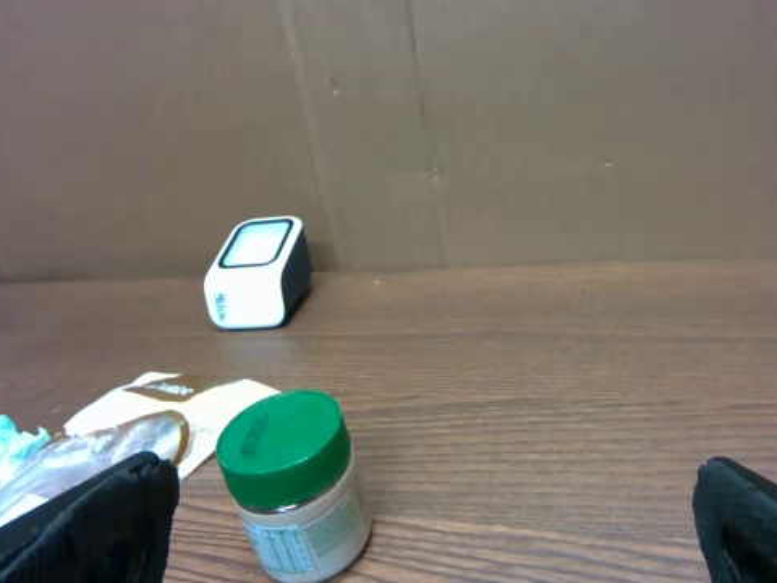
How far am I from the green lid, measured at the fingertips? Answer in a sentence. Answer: The gap from the gripper tips to the green lid is around 19.2 centimetres.
